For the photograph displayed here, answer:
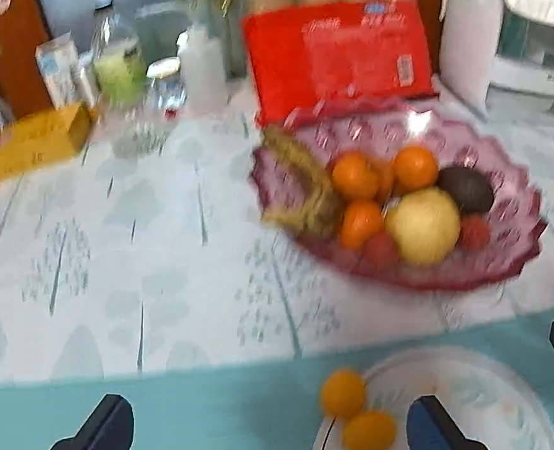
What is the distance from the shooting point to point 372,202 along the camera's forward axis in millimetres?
335

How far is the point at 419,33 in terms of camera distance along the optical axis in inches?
20.25

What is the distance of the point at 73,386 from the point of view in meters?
0.272

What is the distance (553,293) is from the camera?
0.316 m

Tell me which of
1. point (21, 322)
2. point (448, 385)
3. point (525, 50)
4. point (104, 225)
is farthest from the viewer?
point (525, 50)

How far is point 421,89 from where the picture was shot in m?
0.548

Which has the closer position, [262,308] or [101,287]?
[262,308]

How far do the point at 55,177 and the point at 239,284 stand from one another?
342 mm

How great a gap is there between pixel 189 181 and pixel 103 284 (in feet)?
0.528

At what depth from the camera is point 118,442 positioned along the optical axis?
0.090 metres

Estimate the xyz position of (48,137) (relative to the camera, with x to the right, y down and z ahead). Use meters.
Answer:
(-0.326, -0.142, 0.489)

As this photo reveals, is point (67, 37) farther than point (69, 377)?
Yes

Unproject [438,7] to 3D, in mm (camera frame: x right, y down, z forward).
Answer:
(282, -400, 575)

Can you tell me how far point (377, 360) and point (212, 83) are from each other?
1.455 ft

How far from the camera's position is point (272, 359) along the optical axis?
28.7 cm

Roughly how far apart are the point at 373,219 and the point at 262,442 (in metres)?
0.196

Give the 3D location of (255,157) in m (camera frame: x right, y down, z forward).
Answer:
(-0.019, -0.062, 0.355)

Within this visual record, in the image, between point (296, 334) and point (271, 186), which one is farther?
point (271, 186)

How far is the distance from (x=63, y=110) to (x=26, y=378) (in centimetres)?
43.0

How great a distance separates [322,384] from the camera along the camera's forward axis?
27.0 cm

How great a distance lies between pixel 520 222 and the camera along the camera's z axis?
0.310m

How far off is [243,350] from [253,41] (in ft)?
1.200

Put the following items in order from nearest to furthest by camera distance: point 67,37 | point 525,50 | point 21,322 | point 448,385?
point 448,385 < point 21,322 < point 525,50 < point 67,37
